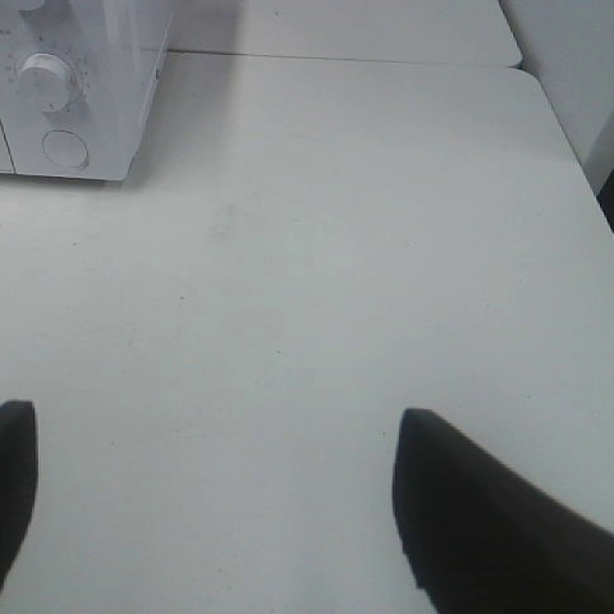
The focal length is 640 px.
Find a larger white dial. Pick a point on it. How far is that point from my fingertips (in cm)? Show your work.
Where the fingertips would meet: at (223, 450), depth: about 12.0 cm
Larger white dial: at (47, 82), depth: about 44.5 cm
Forward = object depth - fingertip depth = 44.5 - 12.0 = 32.5 cm
Right of the fingertips: about -12.1 cm
Down from the fingertips: about -17.1 cm
Total distance = sqrt(forward^2 + right^2 + down^2) = sqrt(32.5^2 + (-12.1)^2 + (-17.1)^2) = 38.7 cm
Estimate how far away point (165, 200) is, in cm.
53.0
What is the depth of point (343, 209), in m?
0.52
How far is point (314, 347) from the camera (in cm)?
43.0
